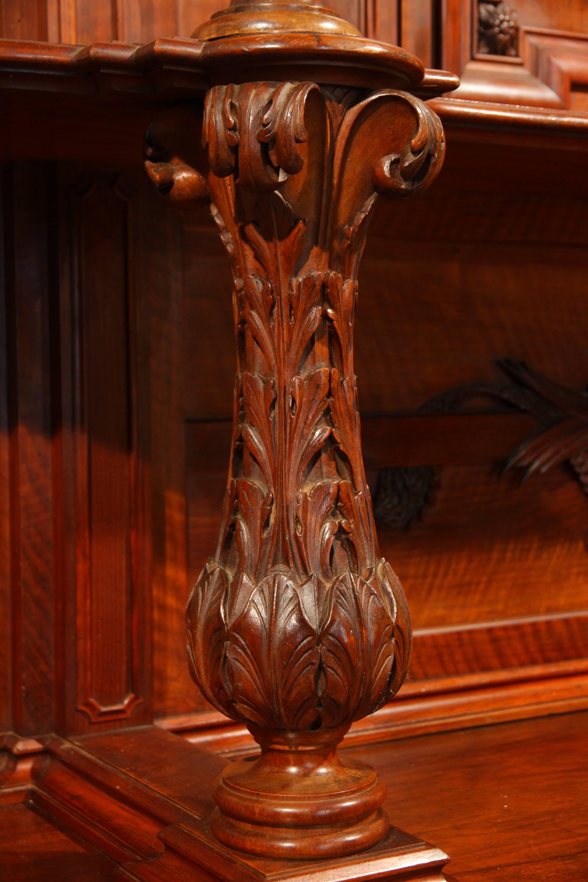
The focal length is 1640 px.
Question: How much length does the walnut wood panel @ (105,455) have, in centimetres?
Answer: 33.1

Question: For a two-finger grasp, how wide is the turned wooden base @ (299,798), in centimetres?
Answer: 7.8

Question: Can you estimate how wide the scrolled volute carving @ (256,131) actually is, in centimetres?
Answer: 4.7

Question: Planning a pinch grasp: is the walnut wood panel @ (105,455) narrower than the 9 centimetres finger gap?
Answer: Yes

